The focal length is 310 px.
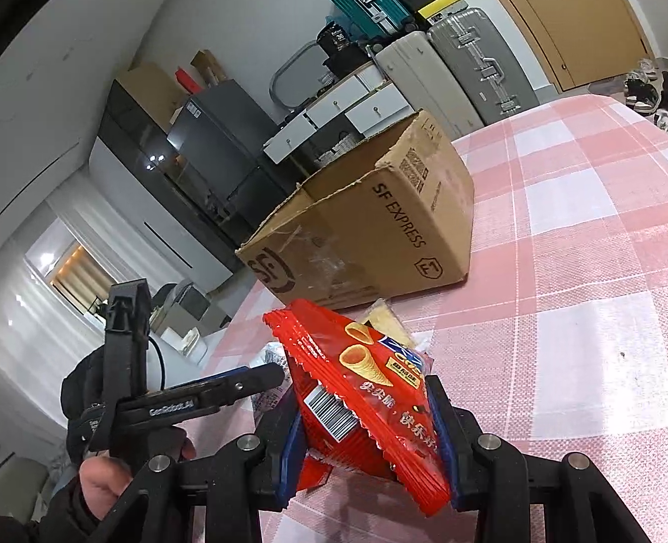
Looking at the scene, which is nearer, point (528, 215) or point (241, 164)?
point (528, 215)

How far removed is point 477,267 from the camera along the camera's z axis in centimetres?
24.4

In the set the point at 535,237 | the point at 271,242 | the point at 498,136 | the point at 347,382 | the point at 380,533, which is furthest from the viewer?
the point at 498,136

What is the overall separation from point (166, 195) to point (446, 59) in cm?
310.9

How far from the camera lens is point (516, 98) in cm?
150.6

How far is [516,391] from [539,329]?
45 millimetres

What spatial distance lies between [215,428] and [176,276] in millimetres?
4062

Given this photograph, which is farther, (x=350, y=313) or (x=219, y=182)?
(x=219, y=182)

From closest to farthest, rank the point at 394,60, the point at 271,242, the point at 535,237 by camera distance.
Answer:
the point at 535,237 < the point at 271,242 < the point at 394,60

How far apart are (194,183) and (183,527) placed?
3.38 metres

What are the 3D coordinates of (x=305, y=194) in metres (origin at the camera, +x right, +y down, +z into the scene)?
(-0.043, -0.114, 0.442)

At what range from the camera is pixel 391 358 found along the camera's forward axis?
0.393 feet

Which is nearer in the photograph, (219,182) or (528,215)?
(528,215)

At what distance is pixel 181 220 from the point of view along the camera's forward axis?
11.082 ft

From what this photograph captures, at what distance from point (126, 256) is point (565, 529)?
4.42 meters

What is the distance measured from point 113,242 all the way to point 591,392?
4468 mm

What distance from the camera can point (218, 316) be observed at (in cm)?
227.3

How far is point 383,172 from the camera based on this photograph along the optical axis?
0.655 ft

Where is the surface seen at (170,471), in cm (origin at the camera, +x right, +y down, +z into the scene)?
(-4.5, 5.0, 6.0)

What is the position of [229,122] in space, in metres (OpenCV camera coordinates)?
(-0.918, -1.298, 2.343)

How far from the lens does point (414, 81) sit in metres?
1.74

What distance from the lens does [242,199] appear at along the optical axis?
2814 millimetres

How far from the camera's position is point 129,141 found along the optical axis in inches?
105.74
